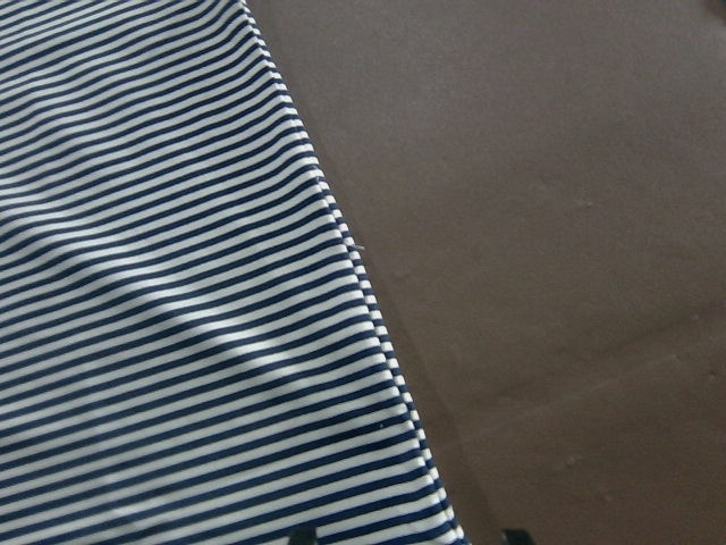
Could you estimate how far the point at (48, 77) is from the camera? 9.7 inches
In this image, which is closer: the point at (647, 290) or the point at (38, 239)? the point at (647, 290)
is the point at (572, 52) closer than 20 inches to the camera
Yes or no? yes
